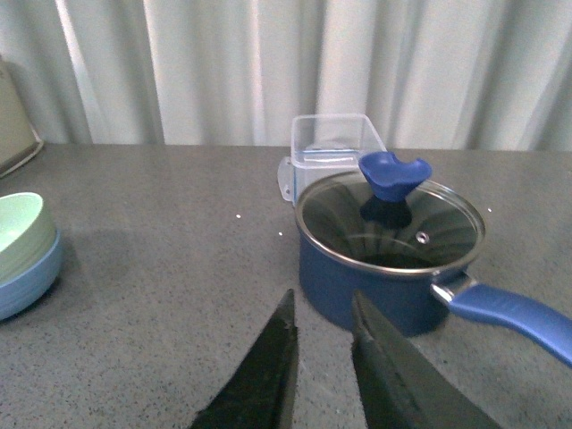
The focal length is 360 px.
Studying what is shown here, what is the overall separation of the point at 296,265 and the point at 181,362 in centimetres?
16.3

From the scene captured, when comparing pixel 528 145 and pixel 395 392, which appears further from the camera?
pixel 528 145

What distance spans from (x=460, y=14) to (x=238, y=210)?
0.48 m

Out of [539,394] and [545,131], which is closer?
[539,394]

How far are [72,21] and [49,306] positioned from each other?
50.7 cm

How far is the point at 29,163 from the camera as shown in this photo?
0.66 m

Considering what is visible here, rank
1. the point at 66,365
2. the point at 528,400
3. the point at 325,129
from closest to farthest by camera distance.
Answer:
1. the point at 528,400
2. the point at 66,365
3. the point at 325,129

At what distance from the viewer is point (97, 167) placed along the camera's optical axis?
64.5 centimetres

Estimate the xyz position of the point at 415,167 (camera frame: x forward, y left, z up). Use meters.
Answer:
(0.312, -0.113, 0.045)

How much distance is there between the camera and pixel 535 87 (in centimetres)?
63.5

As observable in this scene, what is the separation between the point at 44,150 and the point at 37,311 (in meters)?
0.49

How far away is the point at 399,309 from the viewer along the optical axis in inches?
11.62

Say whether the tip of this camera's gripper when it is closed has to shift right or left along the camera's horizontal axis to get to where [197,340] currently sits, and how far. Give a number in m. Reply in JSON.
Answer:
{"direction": "left", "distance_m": 0.090}

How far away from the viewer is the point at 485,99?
2.249ft

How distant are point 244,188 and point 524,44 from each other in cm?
55.3

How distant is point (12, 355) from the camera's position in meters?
0.31

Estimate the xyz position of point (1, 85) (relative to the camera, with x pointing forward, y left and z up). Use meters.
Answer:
(0.607, 0.490, 0.230)

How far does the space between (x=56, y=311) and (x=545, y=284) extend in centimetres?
51.5

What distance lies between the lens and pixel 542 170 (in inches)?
24.81

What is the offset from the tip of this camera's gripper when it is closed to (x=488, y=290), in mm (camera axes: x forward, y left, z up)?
(161, -141, -31)

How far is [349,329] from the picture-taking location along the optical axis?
1.079 feet

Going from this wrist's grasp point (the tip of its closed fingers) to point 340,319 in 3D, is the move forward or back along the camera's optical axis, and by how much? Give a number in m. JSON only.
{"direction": "forward", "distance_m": 0.227}

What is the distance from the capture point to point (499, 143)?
2.348 ft

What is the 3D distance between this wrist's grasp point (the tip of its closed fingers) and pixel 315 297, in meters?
0.25

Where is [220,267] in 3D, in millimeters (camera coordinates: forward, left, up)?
(409, 76, -56)

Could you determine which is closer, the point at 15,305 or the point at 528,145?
the point at 15,305

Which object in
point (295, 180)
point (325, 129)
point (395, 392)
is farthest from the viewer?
point (325, 129)
